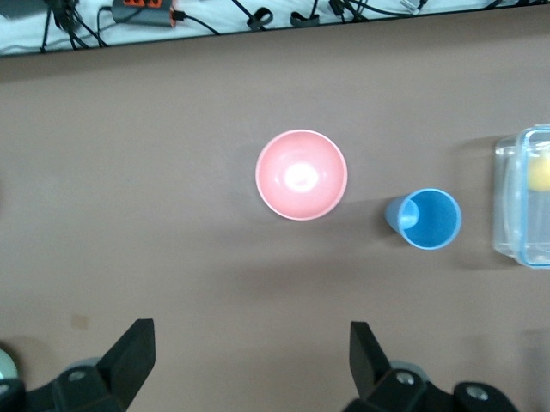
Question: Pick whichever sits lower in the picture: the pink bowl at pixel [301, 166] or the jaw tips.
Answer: the jaw tips

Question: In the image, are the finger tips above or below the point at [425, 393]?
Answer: above

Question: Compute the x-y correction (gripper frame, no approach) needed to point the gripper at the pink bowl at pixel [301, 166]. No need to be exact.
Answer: right by 5cm, up by 8cm

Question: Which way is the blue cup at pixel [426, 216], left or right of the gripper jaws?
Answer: right

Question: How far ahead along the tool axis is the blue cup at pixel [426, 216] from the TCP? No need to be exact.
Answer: approx. 36cm

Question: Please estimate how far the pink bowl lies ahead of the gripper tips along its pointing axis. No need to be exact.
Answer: approx. 39cm

